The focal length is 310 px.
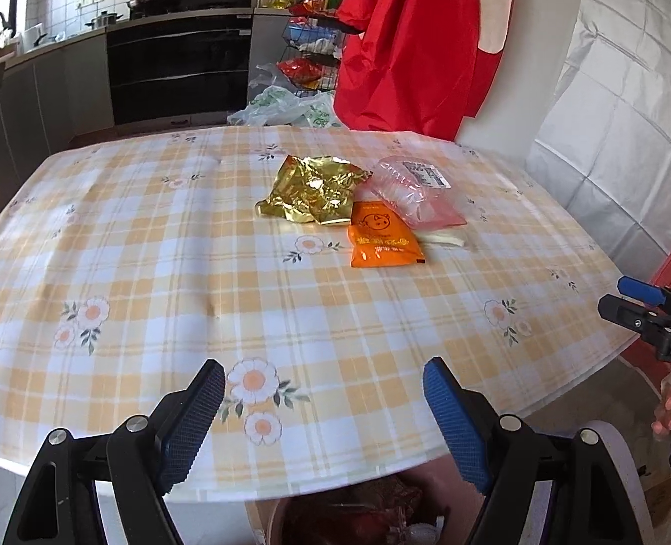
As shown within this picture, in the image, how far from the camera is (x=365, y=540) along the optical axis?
0.834 ft

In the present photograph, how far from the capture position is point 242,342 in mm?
236

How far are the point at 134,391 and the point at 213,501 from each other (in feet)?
0.333

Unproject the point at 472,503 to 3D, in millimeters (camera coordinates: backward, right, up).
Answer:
(-268, 172, -279)

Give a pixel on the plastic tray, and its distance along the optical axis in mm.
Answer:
(412, 192), 360 mm

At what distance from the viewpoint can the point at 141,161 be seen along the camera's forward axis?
1.341 feet

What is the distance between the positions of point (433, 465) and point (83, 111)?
7.575ft

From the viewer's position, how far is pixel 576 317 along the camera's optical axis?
1.101ft

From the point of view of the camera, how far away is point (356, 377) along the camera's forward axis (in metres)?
0.233

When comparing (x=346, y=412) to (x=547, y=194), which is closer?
(x=346, y=412)

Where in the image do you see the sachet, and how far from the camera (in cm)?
(384, 242), 33.0 cm

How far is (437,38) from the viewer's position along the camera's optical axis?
458 mm

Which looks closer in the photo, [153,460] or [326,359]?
[153,460]

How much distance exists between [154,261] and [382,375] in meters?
0.245

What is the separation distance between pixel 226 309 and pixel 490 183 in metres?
0.566

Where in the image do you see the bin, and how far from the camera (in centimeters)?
[349,541], 25.1 centimeters

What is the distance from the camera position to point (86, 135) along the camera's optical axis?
1355mm

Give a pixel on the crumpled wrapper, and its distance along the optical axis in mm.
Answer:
(312, 189), 371 mm

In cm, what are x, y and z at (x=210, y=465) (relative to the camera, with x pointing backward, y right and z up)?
(-16.4, -8.3, -13.0)

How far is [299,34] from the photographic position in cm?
103.4

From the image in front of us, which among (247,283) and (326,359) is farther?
(247,283)
